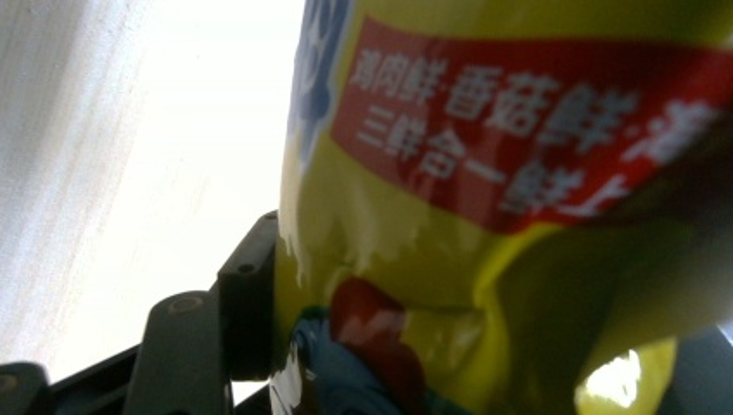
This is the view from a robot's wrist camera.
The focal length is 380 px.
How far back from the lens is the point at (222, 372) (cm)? 6.5 centimetres.
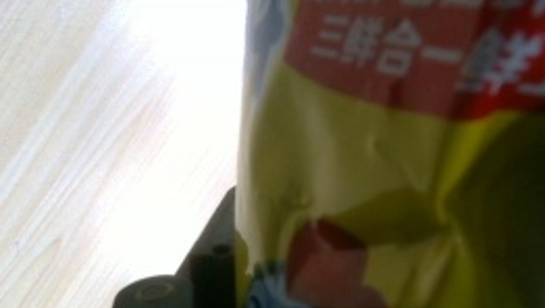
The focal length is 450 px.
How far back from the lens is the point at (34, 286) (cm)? 26.0 centimetres.
